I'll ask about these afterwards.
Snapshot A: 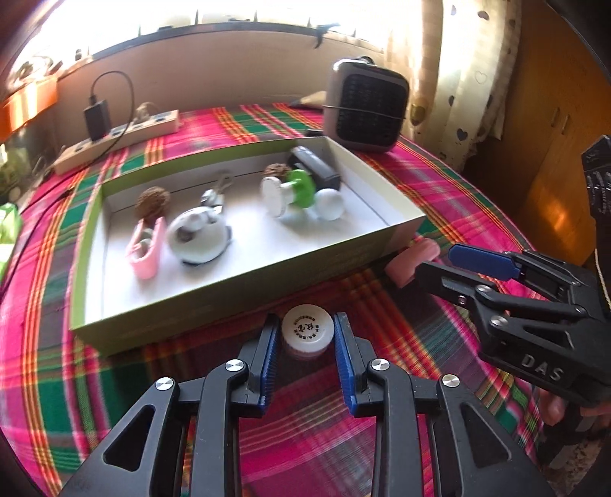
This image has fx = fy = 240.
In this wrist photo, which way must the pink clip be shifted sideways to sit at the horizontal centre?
right
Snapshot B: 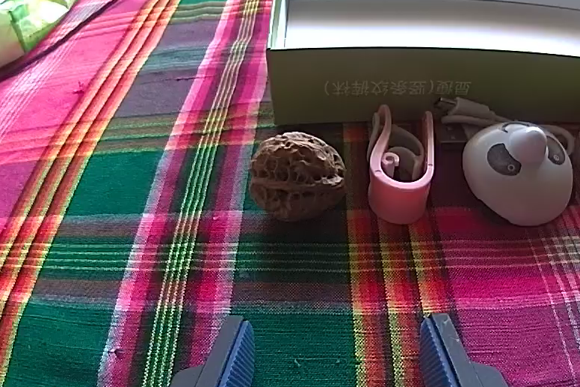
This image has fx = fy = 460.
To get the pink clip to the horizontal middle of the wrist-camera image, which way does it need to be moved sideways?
left
